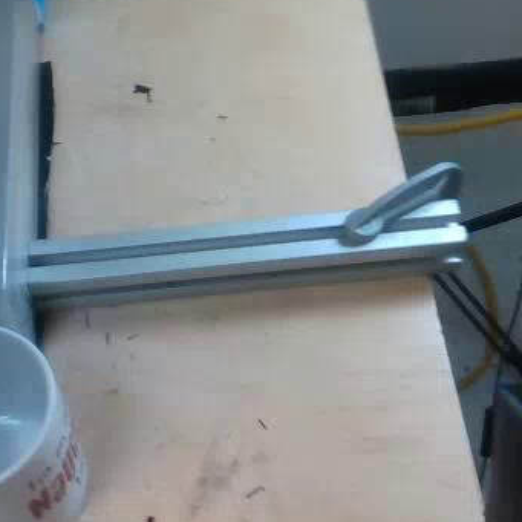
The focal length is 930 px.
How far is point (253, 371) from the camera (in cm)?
50.3
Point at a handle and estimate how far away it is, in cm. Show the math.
Pixel: (437, 184)
Opposite edges: (343, 234), (461, 171)
Apparent span = sqrt((461 - 343)^2 + (234 - 171)^2) = 134 px
Physical span ≈ 7.5 cm
Depth = focal length * physical span / apparent span = 930 * 7.5 / 134 = 52.1 cm
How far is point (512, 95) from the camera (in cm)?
153.5
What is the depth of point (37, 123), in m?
0.60
